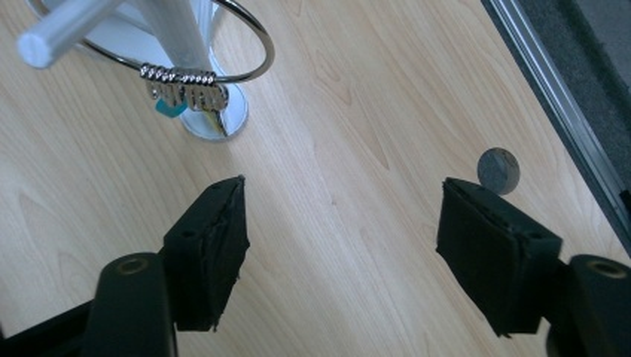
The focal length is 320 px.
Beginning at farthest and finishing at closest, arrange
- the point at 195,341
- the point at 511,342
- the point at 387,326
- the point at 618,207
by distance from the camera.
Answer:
the point at 618,207
the point at 511,342
the point at 387,326
the point at 195,341

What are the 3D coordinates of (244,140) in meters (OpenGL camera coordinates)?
(-0.063, 0.034, -0.292)

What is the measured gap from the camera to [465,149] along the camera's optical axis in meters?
0.330

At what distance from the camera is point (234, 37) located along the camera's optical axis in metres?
0.301

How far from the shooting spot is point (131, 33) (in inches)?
10.84

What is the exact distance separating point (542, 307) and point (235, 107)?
0.849ft

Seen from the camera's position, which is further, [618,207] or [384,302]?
[618,207]

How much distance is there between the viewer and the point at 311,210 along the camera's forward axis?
0.976 feet

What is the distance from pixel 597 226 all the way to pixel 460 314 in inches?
7.41

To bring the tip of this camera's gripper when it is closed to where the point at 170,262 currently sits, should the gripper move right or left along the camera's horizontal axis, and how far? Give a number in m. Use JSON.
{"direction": "left", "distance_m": 0.039}

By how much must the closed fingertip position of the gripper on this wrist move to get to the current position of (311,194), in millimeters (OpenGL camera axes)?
(-12, -8, -186)

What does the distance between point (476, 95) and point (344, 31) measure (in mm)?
153

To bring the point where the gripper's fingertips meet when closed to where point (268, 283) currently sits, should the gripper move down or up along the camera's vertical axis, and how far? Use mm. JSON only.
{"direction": "down", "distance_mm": 86}

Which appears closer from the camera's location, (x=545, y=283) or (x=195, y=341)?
(x=545, y=283)

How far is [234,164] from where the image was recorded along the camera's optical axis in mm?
288

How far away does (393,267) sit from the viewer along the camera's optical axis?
0.307 m

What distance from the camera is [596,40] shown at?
1.131m

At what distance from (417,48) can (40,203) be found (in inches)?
14.42

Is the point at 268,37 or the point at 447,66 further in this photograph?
the point at 447,66

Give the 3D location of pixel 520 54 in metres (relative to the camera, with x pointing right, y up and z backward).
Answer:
(0.696, 0.421, -1.089)

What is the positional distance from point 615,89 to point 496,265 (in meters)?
1.502

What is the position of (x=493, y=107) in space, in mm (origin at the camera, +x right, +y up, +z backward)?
(188, 74, -339)

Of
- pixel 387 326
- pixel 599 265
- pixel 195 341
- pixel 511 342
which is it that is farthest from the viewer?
pixel 511 342

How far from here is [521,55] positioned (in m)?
1.088

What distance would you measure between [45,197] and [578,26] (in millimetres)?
1528

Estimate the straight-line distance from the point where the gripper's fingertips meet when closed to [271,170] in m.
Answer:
0.188

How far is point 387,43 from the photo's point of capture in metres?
0.323
